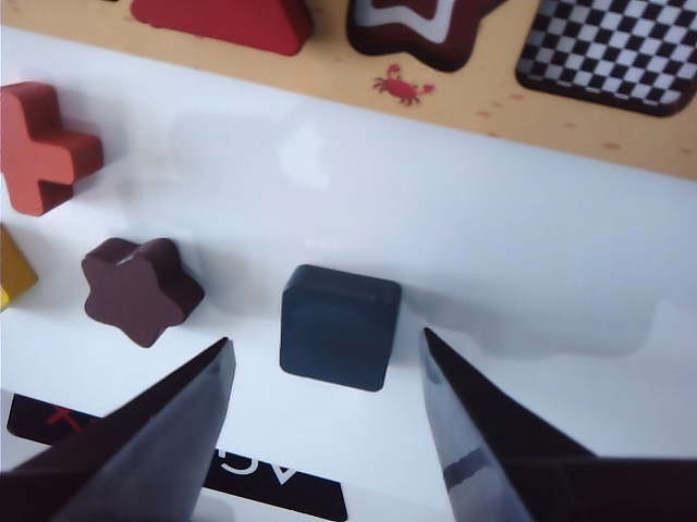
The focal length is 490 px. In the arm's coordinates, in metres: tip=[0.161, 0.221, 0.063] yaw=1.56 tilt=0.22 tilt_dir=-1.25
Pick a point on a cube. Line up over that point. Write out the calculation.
Cube: pixel (339, 326)
Spot straight below the gripper: (328, 339)
Offset right in the picture ≈ 0.003 m
Offset up in the picture ≈ 0.005 m
Picture right, in the arm's axes = (cos(yaw), sin(yaw)) = (cos(1.56), sin(1.56)) = (0.011, 1.000)
Picture up, in the arm's axes = (-sin(yaw), cos(yaw)) = (-1.000, 0.011)
Move = offset right * picture right + offset up * picture up = 0.003 * (0.011, 1.000) + 0.005 * (-1.000, 0.011) = (-0.005, 0.003) m
Goal = tip + move = (0.161, 0.221) + (-0.005, 0.003) = (0.156, 0.224) m
Length of the move = sqrt((-0.005)^2 + 0.003^2) = 0.006 m
Lined up before moving (within 0.02 m)? 0.006 < 0.02, so yes
